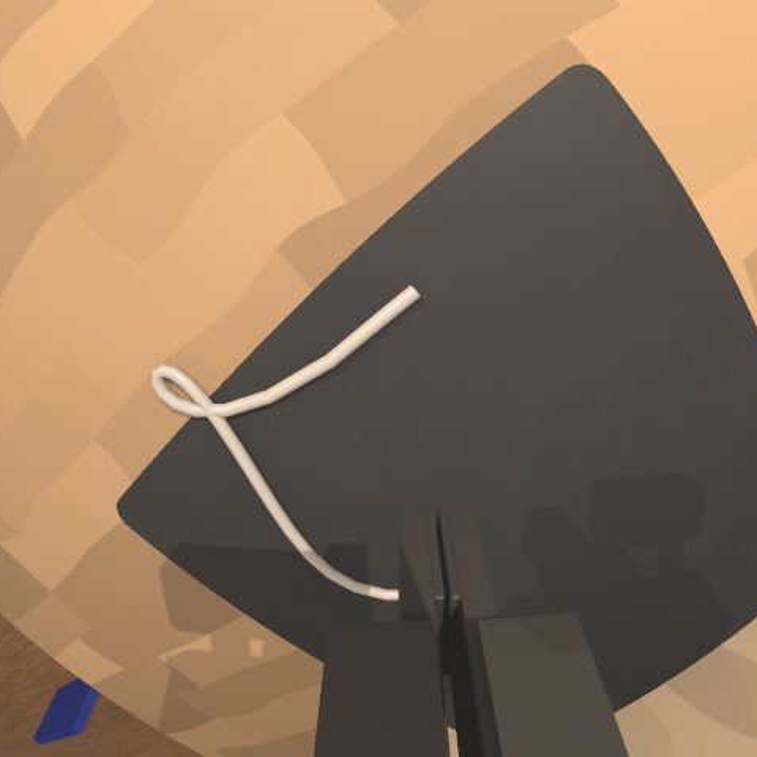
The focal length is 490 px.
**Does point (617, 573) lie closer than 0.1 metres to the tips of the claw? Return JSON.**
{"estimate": false}

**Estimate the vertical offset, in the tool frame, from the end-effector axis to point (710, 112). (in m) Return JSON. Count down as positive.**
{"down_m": -0.122}

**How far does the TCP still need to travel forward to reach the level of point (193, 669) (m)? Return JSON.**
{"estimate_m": 0.099}

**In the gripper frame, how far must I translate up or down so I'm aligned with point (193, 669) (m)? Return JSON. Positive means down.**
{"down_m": 0.206}

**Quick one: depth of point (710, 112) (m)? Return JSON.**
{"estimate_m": 0.157}

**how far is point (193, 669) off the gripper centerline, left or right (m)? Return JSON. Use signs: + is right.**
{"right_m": -0.142}

